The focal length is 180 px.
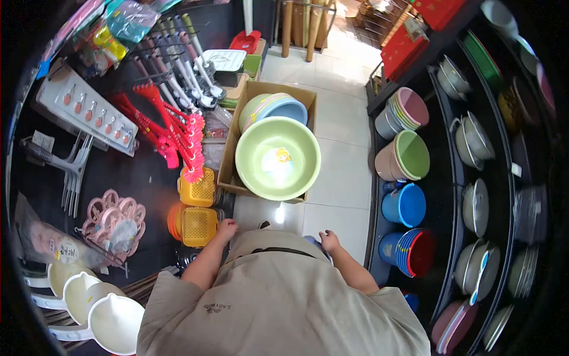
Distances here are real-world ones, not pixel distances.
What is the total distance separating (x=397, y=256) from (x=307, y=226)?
807 millimetres

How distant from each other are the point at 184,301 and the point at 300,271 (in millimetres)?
223

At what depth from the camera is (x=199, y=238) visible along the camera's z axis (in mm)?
1012

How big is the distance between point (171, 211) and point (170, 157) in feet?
1.36

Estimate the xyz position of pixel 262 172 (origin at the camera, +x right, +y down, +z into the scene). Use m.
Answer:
(-0.105, -0.036, 0.825)

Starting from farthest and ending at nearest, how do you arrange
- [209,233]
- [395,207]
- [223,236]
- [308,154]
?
[395,207]
[209,233]
[308,154]
[223,236]

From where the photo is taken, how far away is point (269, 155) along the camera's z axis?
829mm

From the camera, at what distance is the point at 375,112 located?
1649 millimetres

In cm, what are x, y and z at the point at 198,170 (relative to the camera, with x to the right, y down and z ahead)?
(-38.3, -4.1, 74.3)

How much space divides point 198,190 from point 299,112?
78.1cm

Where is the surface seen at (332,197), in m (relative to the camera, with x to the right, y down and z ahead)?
(0.420, 0.153, 1.596)

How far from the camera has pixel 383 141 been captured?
1.54m

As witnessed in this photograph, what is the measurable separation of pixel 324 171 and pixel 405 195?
73.8 centimetres

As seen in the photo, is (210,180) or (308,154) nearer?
(308,154)

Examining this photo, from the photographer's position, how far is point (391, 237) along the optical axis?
1283mm

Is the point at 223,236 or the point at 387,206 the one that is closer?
the point at 223,236

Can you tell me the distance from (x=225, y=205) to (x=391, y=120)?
4.879 feet

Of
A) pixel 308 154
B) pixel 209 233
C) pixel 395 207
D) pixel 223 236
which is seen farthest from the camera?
pixel 395 207

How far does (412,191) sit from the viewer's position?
1191 millimetres

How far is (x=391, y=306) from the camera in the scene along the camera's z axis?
25.9 cm

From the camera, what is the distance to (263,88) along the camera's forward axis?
89.0cm

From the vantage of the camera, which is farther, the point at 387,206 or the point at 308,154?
the point at 387,206

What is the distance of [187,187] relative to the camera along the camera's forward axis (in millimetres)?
1005
